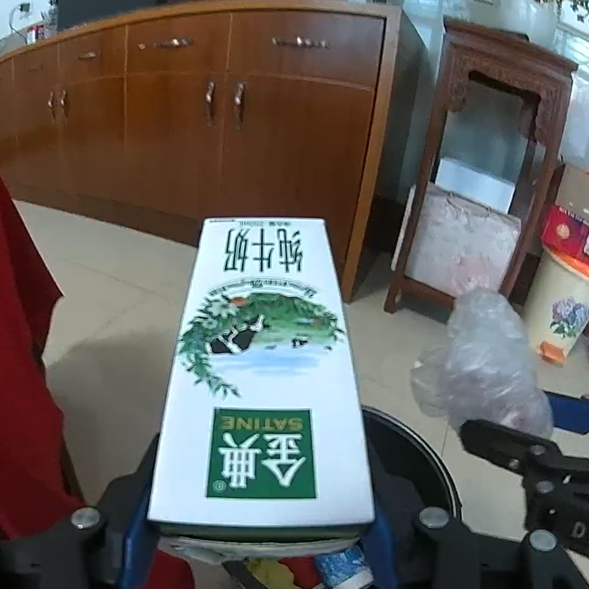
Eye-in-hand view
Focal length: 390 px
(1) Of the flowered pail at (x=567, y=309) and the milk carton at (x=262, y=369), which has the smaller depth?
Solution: The milk carton.
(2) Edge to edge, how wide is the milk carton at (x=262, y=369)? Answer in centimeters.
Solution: Around 5.2 centimeters.
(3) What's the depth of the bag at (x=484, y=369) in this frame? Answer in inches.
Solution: Around 6.1 inches.
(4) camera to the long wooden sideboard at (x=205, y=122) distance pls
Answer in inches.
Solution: Around 36.1 inches.
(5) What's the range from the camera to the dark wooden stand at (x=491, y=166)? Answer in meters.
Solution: Around 0.945 meters.
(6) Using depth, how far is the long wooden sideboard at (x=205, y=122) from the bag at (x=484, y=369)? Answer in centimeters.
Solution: Around 101.1 centimeters.
